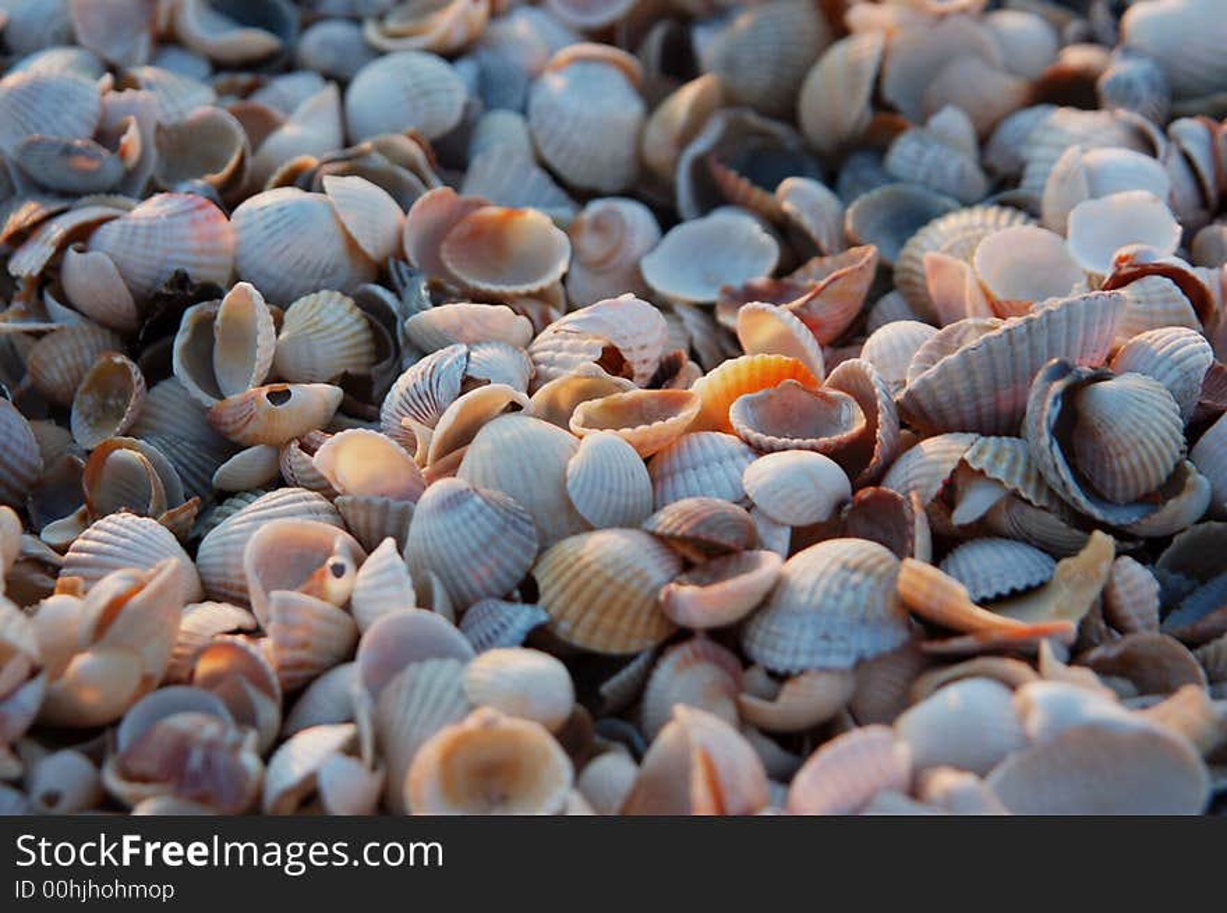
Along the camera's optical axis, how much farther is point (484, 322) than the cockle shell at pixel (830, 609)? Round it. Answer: 5cm.
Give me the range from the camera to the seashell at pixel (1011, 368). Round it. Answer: 30cm.
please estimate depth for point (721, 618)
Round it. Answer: 28cm.
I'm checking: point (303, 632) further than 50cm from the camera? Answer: No.
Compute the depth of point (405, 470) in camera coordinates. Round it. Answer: 30cm.
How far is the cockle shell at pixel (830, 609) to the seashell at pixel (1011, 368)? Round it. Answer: 5cm.
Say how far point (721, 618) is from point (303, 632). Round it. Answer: 5cm.
